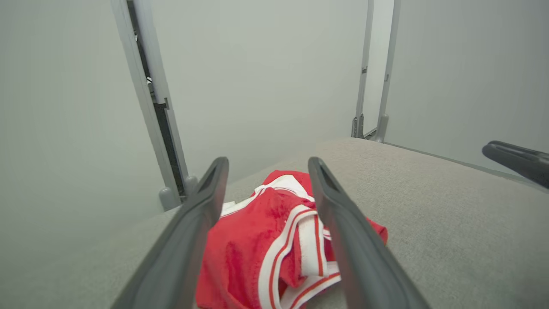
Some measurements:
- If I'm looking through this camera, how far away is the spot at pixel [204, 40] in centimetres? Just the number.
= 60.6
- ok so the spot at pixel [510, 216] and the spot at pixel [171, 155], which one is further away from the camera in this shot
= spot at pixel [171, 155]
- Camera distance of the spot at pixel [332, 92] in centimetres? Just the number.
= 105.4
